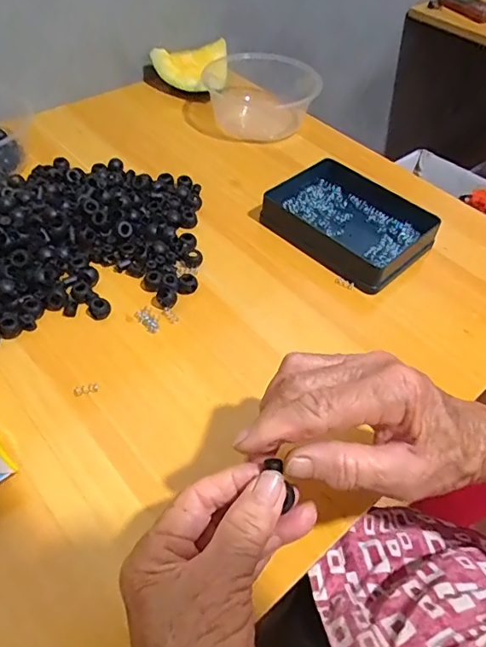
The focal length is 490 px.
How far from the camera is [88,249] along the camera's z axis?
0.450 metres

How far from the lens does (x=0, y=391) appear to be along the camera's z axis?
0.363 meters

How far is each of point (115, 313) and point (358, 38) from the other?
0.863m

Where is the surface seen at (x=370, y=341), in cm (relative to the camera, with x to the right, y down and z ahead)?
(10.8, 1.5, 41.5)

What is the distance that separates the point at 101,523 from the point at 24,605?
5.7 centimetres

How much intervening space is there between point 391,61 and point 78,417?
1.045m

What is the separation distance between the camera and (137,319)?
0.413 m

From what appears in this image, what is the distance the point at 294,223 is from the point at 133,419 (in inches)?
9.48

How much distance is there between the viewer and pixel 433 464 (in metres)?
0.240

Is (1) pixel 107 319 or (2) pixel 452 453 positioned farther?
(1) pixel 107 319

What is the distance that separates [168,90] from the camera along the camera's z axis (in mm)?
674

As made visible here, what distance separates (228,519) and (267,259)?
288mm

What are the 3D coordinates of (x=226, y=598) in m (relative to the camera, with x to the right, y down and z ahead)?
(-0.007, 0.113, 0.201)

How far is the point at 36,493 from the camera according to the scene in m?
0.316

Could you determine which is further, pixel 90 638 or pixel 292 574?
pixel 292 574

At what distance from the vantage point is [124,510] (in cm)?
31.2

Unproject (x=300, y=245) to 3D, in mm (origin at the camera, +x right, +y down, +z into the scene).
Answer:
(56, -77, 480)

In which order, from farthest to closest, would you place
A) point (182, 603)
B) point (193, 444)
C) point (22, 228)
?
1. point (22, 228)
2. point (193, 444)
3. point (182, 603)

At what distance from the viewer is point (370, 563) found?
1.132ft

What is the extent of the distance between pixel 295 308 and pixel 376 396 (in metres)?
0.205

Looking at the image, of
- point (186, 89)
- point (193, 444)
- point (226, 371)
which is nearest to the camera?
point (193, 444)

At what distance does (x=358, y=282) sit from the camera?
45.0 cm

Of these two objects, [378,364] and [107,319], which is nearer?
[378,364]
